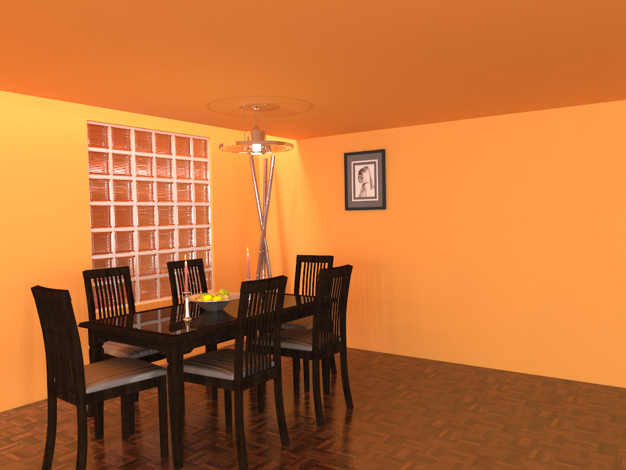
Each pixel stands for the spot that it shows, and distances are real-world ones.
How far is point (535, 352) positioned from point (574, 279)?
1.80 feet

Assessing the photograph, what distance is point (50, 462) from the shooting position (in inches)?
92.4

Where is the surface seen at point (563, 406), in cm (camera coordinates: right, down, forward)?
(137, 94, 298)

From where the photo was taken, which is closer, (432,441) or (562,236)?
(432,441)

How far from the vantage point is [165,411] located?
243 centimetres

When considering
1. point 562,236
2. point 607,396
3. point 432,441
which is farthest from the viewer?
point 562,236

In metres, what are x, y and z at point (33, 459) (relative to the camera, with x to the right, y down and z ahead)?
(-1.26, 1.01, 2.44)

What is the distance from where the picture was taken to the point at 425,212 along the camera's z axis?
3947 mm

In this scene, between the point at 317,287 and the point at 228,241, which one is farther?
the point at 228,241

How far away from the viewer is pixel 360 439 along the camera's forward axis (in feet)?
8.49

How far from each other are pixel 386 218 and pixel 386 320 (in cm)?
79

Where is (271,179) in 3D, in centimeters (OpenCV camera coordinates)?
(-34, -45, 438)

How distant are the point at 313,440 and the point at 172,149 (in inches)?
96.1

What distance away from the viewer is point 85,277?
295 centimetres

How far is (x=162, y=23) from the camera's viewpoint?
1785mm

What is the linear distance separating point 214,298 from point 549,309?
2.14m

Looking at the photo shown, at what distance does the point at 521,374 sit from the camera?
357 cm

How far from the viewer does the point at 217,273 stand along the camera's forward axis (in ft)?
14.6

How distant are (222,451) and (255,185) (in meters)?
2.40

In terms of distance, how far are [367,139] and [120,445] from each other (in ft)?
8.95

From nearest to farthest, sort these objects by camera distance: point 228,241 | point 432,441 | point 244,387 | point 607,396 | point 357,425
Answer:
point 244,387 → point 432,441 → point 357,425 → point 607,396 → point 228,241

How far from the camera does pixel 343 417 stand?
2.88m
